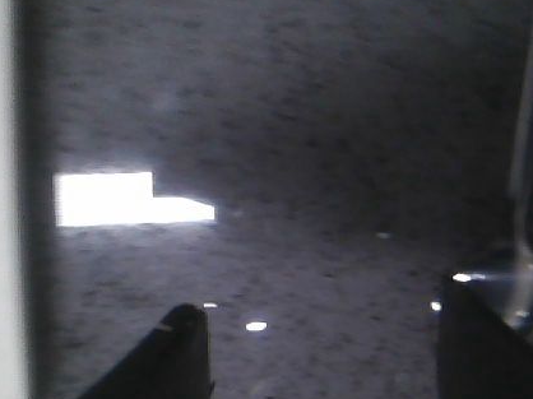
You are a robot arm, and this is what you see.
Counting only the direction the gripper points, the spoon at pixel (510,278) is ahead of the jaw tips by 2.7 inches.
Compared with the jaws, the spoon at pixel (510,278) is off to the right.
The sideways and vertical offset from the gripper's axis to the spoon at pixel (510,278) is 2.2 inches to the right and 1.0 inches down.
